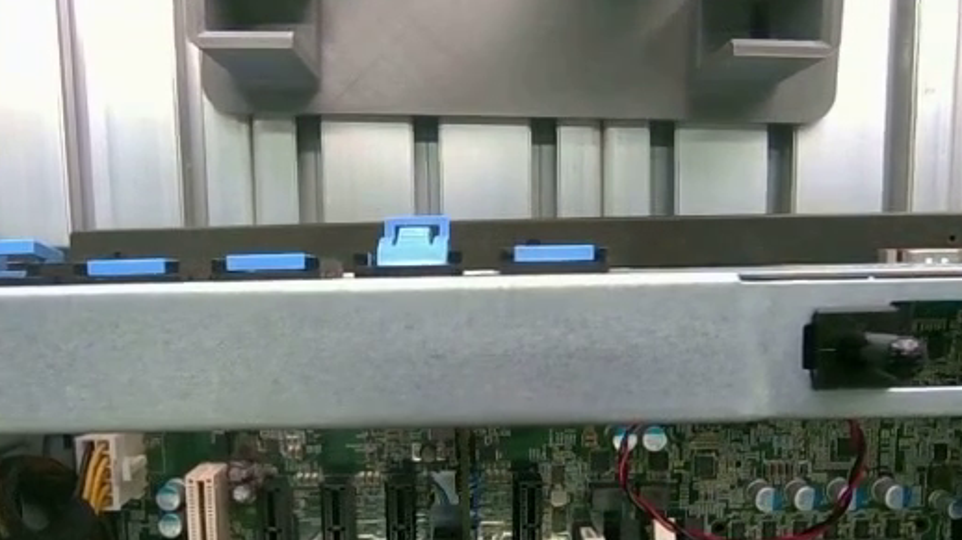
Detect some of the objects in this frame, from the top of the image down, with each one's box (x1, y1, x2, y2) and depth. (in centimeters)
1. blue plastic clip: [375, 215, 449, 267]; 11.7 cm
2. blue plastic clip: [513, 243, 598, 264]; 10.4 cm
3. blue plastic clip: [225, 252, 316, 275]; 10.4 cm
4. blue plastic clip: [85, 258, 171, 278]; 10.3 cm

